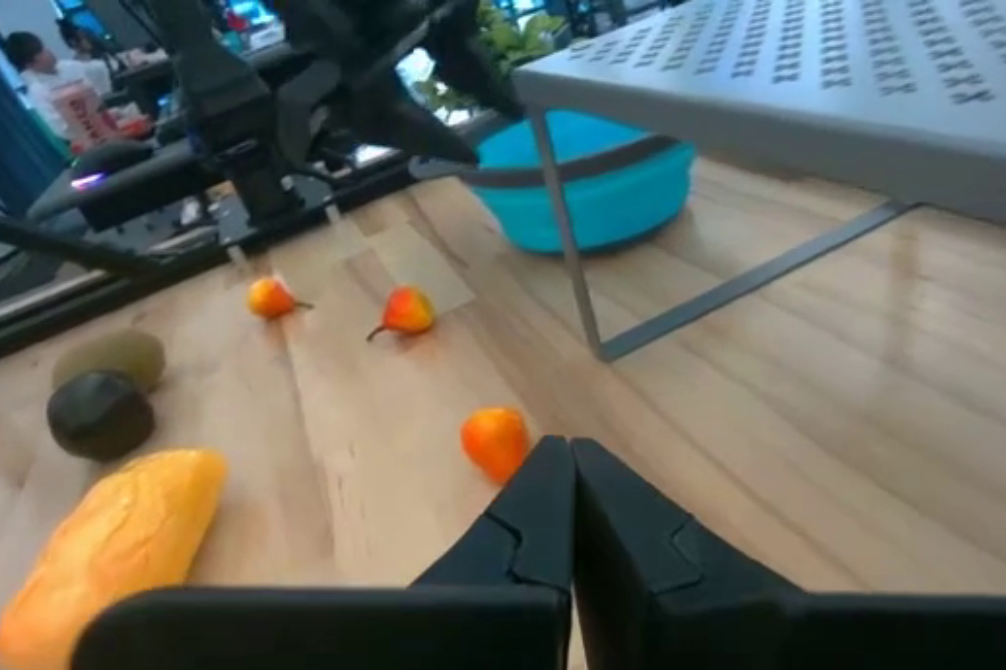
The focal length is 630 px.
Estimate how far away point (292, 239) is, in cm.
66.0
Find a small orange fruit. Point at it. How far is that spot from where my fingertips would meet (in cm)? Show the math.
Where the fingertips would meet: at (579, 461), depth ≈ 10.9 cm
Small orange fruit: at (494, 435), depth ≈ 27.9 cm
Ahead = object depth - fingertip depth = 27.9 - 10.9 = 17.0 cm
Right of the fingertips ≈ -2.1 cm
Down from the fingertips ≈ 1.8 cm
Distance = √(ahead² + right² + down²) = √(17.0² + (-2.1)² + 1.8²) = 17.2 cm
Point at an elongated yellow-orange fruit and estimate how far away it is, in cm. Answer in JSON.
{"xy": [123, 544], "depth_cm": 25.6}
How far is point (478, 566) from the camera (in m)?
0.063
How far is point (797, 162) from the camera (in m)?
0.141
